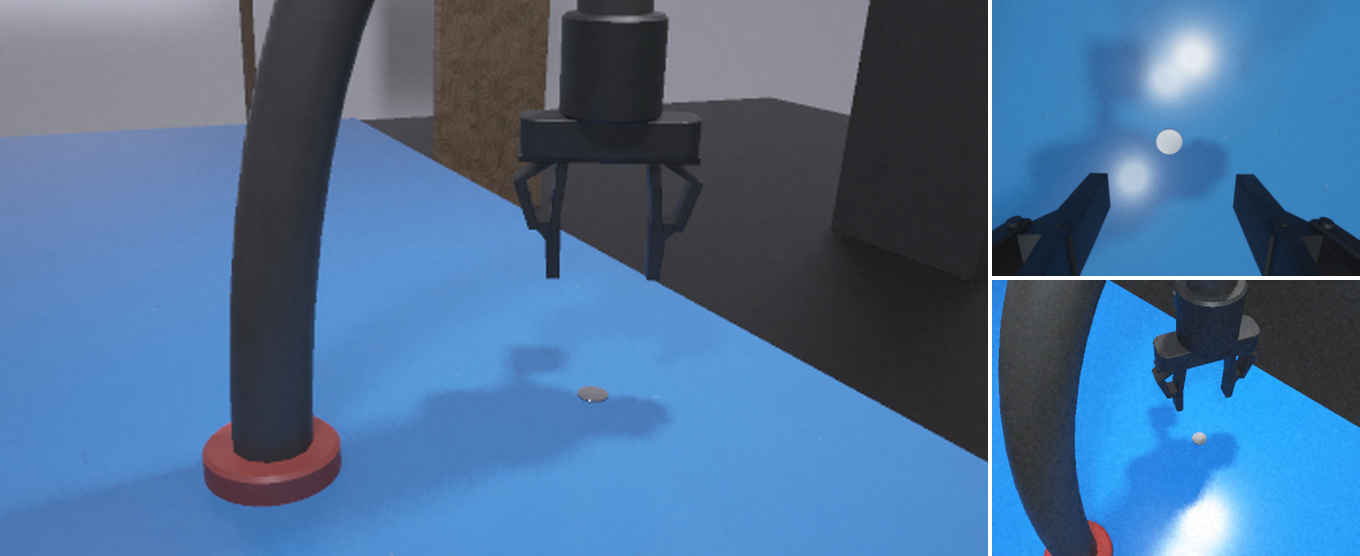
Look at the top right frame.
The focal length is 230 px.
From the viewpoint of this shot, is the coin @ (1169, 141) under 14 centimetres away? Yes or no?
No

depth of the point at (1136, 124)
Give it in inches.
8.5 inches

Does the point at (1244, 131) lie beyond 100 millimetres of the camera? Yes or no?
Yes

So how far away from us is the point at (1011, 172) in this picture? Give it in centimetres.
22.4 centimetres

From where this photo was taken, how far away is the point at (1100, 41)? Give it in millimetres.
193 millimetres

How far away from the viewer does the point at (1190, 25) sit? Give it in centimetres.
19.2 centimetres

